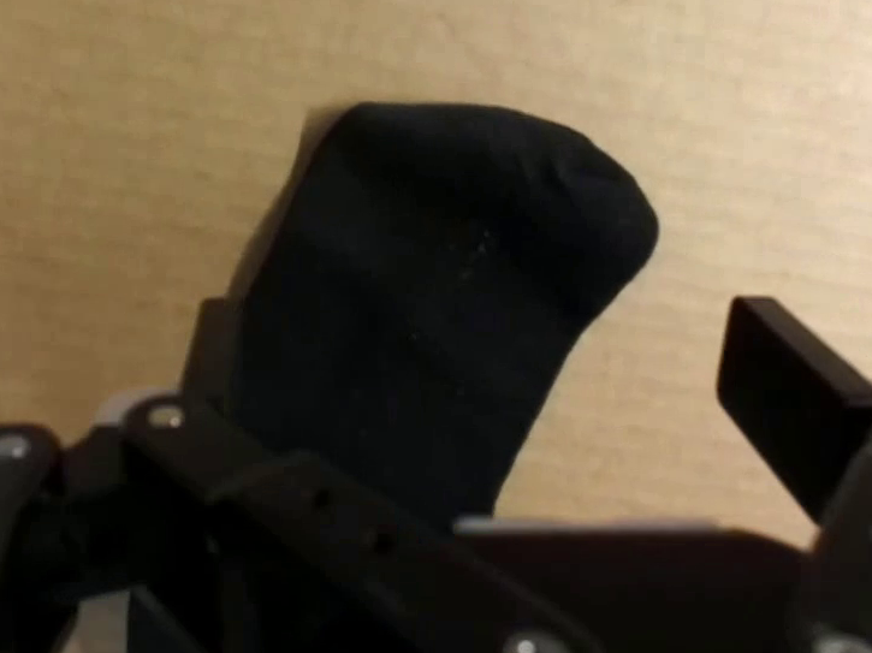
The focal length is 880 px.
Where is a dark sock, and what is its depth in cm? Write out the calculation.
Location: (467, 235)
Opposite edges: (283, 221), (563, 361)
Span in pixels = √((563 - 283)² + (361 - 221)²) = 313 px
Actual span ≈ 7.7 cm
Depth = focal length × actual span / span in pixels = 880 × 7.7 / 313 = 21.6 cm
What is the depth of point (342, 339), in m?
0.209
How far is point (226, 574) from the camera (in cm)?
9.7
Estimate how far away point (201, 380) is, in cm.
12.7
